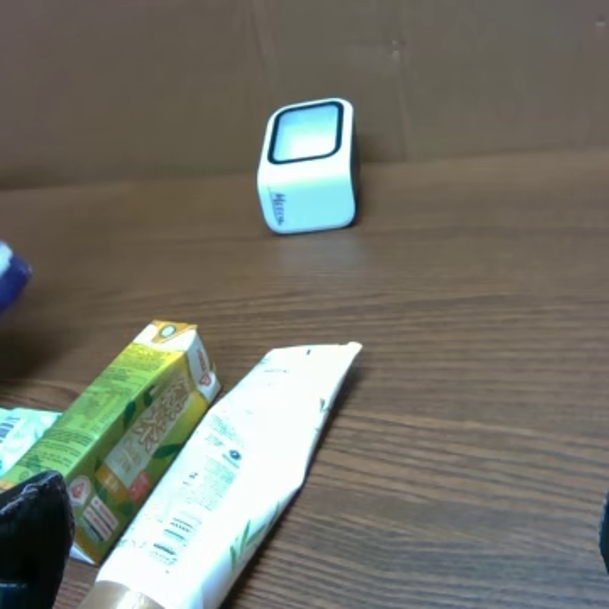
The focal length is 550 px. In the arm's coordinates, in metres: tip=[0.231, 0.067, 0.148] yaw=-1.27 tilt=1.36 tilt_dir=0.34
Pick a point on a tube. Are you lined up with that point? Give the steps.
Tube: at (230, 482)
Where the gripper would land, going straight down: below the image
Gap right in the image ≈ -0.078 m
Gap up in the image ≈ 0.108 m
Image right, in the arm's axes = (cos(yaw), sin(yaw)) = (cos(-1.27), sin(-1.27)) = (0.296, -0.955)
Image up, in the arm's axes = (-sin(yaw), cos(yaw)) = (0.955, 0.296)
Move = gap right × image right + gap up × image up = -0.078 × (0.296, -0.955) + 0.108 × (0.955, 0.296) = (0.080, 0.106) m
Target = tip + move = (0.231, 0.067) + (0.080, 0.106) = (0.311, 0.173) m
Length of the move = √(0.080² + 0.106²) = 0.133 m
Lined up (within 0.02 m)? 0.133 ≥ 0.02, so no
